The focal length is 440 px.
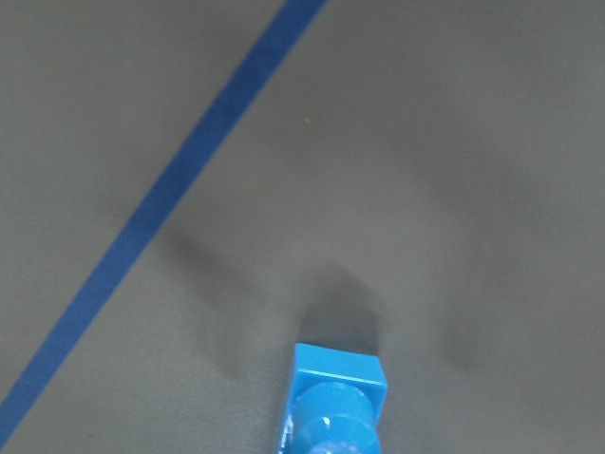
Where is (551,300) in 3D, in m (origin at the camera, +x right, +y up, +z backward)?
(0.090, -0.027, -0.159)

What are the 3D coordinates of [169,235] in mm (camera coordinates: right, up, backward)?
(-46, -3, -152)

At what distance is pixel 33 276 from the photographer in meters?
0.156

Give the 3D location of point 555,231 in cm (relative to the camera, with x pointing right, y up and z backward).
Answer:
(8.7, -0.1, -15.3)

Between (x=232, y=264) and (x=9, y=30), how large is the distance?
9.9cm

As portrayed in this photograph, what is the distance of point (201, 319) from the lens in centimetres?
16.0

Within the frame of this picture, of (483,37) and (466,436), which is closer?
(483,37)

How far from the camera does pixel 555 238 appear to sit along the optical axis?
0.153 meters

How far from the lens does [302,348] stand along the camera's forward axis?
160mm

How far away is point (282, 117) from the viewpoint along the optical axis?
14.2 centimetres

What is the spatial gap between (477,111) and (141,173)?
0.111 metres

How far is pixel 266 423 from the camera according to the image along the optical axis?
173mm

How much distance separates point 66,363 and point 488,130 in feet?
0.565

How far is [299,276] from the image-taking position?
0.156m

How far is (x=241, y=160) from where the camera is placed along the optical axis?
145 mm

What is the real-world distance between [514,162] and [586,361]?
8.4 cm

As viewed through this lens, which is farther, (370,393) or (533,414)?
(533,414)

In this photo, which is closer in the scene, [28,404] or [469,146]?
[469,146]

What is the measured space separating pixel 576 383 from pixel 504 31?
0.132m

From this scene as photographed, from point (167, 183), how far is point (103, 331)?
61 millimetres

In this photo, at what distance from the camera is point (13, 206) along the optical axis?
148mm
